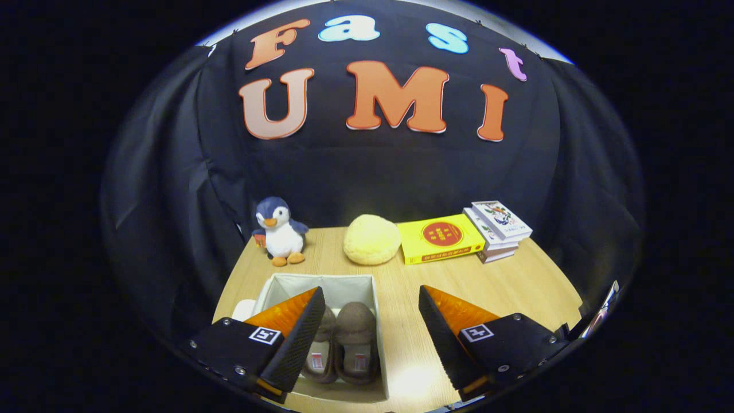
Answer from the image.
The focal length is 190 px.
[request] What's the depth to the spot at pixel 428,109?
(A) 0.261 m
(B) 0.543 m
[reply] B
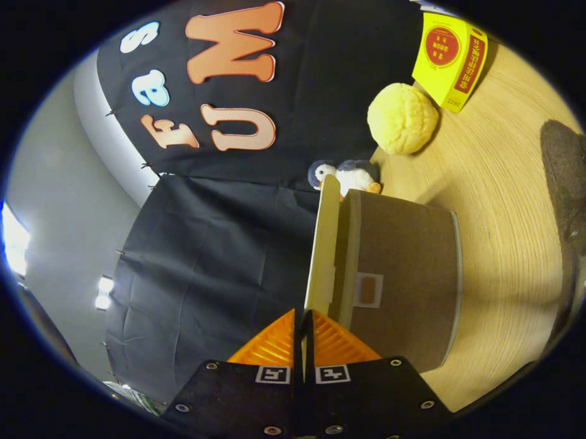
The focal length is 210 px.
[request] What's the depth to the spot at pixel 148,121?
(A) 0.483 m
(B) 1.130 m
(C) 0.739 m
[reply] C
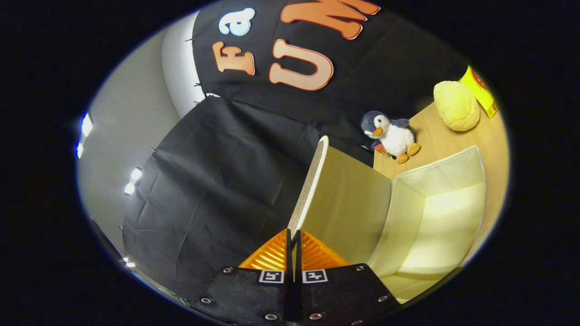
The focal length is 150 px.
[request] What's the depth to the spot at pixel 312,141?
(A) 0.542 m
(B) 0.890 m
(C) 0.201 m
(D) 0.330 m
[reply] B
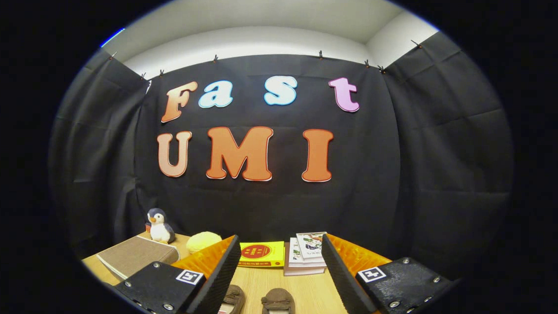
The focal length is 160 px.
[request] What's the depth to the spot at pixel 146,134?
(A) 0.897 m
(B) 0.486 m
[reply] A
